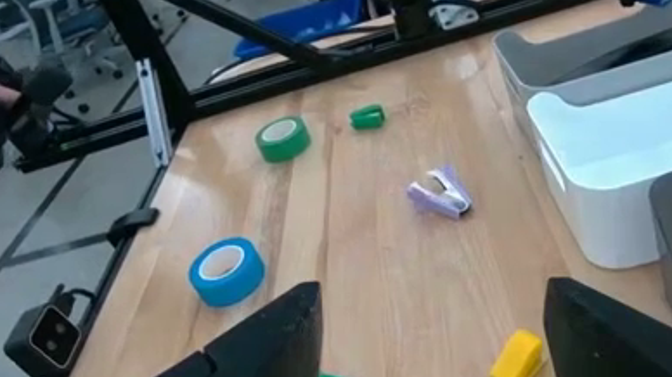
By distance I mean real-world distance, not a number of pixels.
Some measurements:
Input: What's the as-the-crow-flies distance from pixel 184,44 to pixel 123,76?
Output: ~0.46 meters
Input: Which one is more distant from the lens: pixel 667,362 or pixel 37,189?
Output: Pixel 37,189 is further away.
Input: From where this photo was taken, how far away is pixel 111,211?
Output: Approximately 2.61 meters.
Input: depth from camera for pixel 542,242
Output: I'd estimate 0.42 meters.
